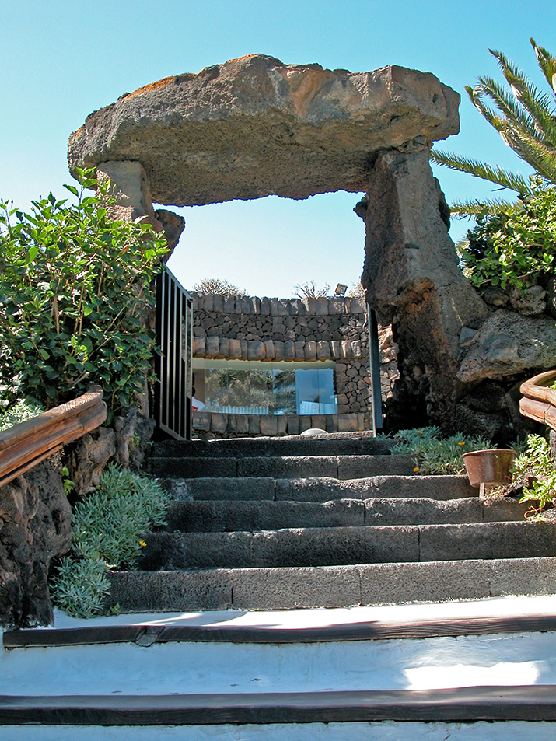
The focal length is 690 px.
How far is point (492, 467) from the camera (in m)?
4.379
